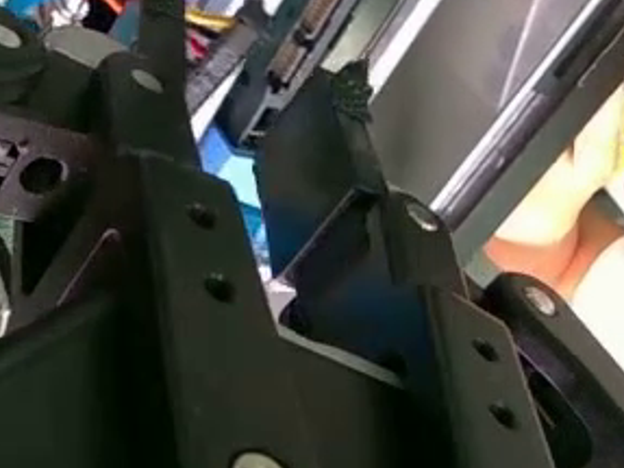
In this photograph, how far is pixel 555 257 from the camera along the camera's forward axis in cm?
78.6

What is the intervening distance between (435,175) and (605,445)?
160 millimetres

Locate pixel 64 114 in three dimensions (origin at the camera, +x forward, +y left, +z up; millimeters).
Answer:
(103, 30, 15)

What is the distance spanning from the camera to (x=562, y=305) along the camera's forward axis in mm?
127

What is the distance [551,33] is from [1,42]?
174 mm

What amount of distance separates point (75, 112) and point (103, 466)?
5.1 cm

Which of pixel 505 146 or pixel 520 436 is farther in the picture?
pixel 505 146

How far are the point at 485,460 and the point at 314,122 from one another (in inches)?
2.97

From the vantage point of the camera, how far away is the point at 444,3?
28.2cm

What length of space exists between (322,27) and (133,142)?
0.115 metres

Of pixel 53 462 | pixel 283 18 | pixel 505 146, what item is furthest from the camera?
pixel 505 146

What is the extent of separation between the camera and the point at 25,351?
0.072 meters

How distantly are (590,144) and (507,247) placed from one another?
0.205 metres

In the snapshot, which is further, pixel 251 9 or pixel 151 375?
pixel 251 9

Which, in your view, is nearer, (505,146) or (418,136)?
(505,146)

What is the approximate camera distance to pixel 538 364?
0.119 metres

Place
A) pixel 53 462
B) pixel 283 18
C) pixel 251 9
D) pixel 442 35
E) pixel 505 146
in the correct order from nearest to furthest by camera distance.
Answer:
pixel 53 462, pixel 251 9, pixel 283 18, pixel 505 146, pixel 442 35

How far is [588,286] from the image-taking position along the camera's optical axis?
0.825 m

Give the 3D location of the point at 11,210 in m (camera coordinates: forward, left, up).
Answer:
(0.106, 0.038, 0.003)

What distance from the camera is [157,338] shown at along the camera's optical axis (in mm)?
74

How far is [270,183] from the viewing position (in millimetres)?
152

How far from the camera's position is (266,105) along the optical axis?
0.697ft

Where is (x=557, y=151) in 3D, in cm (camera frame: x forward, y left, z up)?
(25.4, -6.8, 2.4)
